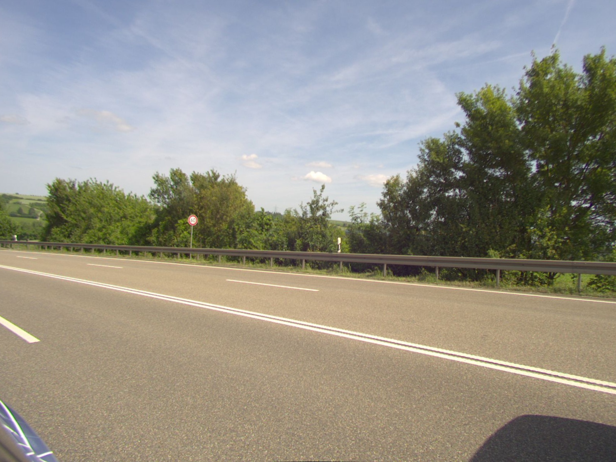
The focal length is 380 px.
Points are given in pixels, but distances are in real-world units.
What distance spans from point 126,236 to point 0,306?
2466cm

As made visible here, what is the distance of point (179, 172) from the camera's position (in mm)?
28639

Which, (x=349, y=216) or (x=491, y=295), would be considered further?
(x=349, y=216)

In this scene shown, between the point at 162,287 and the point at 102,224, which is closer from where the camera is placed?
the point at 162,287

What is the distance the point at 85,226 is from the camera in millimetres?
36921

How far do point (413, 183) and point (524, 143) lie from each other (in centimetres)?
452

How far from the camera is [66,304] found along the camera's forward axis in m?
8.61

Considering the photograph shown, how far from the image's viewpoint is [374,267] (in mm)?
16287

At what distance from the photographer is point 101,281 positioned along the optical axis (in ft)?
43.4

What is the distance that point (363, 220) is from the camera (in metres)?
16.9

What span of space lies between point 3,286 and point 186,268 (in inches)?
294

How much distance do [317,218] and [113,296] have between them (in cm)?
1153

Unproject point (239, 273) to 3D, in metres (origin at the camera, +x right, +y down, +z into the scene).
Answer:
(-2.83, 1.72, 16.15)

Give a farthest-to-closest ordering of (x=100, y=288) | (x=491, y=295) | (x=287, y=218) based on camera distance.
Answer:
1. (x=287, y=218)
2. (x=100, y=288)
3. (x=491, y=295)

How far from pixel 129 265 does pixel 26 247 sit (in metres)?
27.1

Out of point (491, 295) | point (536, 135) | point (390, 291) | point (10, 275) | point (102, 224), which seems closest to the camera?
point (491, 295)

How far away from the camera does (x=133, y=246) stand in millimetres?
30367

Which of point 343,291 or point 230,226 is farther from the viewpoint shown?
point 230,226

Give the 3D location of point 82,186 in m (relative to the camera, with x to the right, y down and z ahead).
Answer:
(-24.36, -4.71, 42.33)

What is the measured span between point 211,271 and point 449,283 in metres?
10.2

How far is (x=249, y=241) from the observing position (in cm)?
2226

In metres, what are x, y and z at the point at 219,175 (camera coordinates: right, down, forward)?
(-6.85, -4.15, 29.95)

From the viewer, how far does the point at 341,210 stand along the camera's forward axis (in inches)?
810
